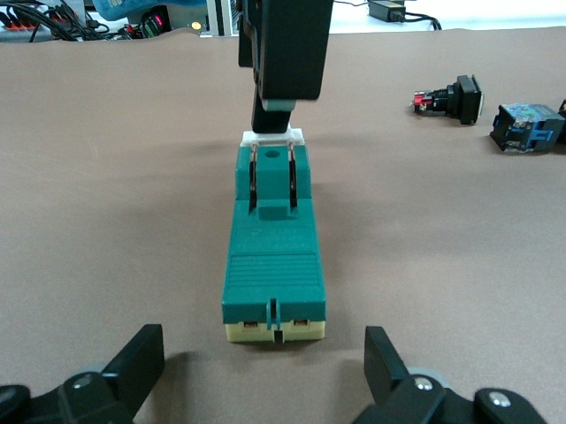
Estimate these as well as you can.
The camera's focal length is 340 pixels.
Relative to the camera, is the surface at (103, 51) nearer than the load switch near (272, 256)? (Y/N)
N
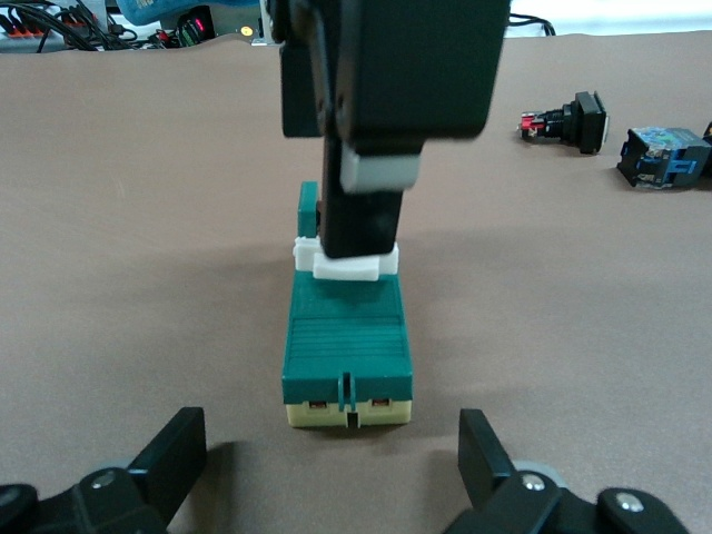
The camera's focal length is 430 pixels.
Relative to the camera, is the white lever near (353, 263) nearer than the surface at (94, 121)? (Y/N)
Y
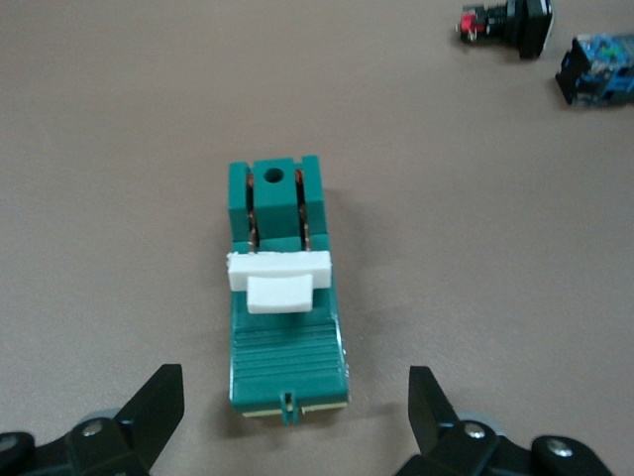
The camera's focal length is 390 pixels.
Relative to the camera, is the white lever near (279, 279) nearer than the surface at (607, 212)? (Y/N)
Y
